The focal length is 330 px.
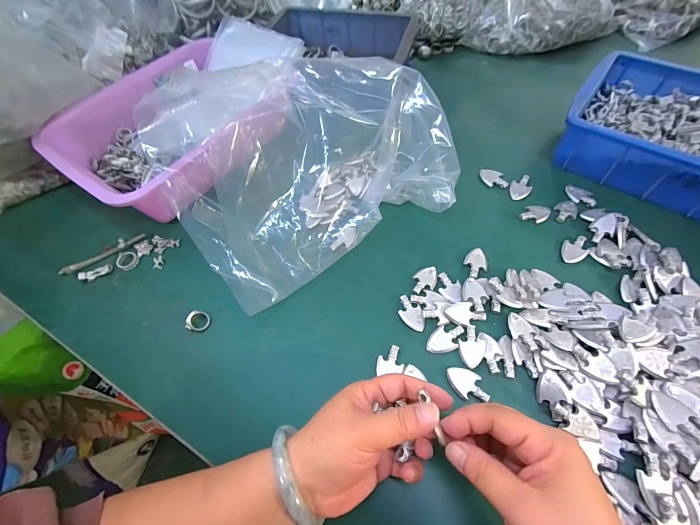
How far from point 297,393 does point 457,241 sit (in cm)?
24.4

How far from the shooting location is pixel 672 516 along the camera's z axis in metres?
0.232

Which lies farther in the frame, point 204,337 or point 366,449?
point 204,337

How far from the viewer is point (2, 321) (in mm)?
552

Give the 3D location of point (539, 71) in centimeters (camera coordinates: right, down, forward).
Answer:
(31.6, -31.9, 55.0)

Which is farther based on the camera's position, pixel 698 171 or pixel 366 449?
pixel 698 171

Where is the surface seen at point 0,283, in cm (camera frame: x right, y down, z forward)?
(-42.4, 2.5, 39.9)

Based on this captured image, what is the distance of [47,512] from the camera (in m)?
0.208

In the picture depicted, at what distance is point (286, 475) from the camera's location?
214 mm

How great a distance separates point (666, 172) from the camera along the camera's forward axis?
1.185ft

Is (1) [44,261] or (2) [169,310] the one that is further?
(1) [44,261]

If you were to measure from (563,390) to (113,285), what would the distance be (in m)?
0.477

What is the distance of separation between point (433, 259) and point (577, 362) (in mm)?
164

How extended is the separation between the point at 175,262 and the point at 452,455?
354 mm

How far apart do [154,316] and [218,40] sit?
1.431 ft

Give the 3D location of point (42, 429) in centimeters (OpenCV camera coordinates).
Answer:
(-58.2, 31.6, 62.3)

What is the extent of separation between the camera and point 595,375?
0.286 metres

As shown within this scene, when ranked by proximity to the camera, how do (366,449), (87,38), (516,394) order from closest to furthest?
(366,449)
(516,394)
(87,38)

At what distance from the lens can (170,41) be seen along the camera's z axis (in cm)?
61.5

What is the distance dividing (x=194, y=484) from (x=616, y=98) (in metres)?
0.621

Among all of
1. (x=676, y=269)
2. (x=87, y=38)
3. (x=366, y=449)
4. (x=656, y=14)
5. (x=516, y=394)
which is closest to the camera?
(x=366, y=449)

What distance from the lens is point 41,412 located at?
655 mm

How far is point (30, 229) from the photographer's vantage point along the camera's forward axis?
43.9 cm
